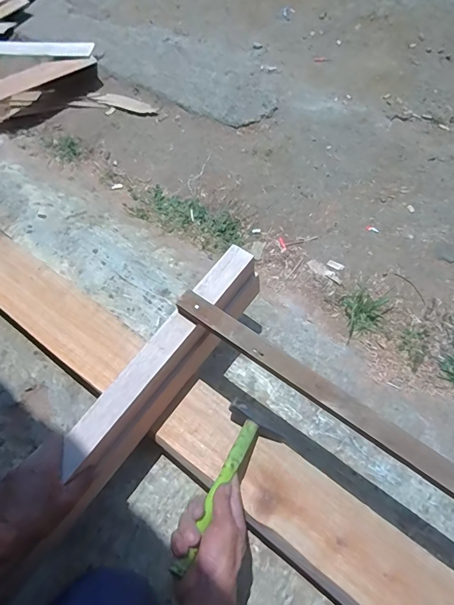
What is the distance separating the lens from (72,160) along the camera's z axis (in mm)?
1176

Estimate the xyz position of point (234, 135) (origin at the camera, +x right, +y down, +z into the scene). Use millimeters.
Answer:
(22, -474, 1150)

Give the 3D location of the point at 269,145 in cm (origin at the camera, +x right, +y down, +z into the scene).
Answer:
(11.7, -43.9, 112.7)

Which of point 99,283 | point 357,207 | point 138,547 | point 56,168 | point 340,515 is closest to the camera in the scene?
point 340,515

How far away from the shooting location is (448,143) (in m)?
1.108

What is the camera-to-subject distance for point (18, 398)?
0.761 meters

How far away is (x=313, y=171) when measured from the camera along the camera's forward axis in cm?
108.0

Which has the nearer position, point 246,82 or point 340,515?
point 340,515

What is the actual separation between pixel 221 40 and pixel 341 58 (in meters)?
0.435

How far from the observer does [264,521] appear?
1.878ft

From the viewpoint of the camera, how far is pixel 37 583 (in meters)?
0.611

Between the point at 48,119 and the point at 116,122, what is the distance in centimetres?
23.3

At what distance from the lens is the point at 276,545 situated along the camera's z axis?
564 millimetres

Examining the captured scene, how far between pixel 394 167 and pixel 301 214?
0.943ft

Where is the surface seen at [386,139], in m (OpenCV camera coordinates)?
(0.441, -0.450, 1.117)

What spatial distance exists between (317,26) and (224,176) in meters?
0.833

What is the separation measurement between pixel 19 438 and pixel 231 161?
2.755 feet

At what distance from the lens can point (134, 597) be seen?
50.4cm

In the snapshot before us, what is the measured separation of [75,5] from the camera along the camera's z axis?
155.6cm

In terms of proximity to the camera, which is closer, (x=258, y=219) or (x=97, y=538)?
(x=97, y=538)

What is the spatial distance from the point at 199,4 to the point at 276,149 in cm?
92.1

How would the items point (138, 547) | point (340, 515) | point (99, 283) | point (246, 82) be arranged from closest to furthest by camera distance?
point (340, 515) → point (138, 547) → point (99, 283) → point (246, 82)

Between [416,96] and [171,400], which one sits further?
[416,96]
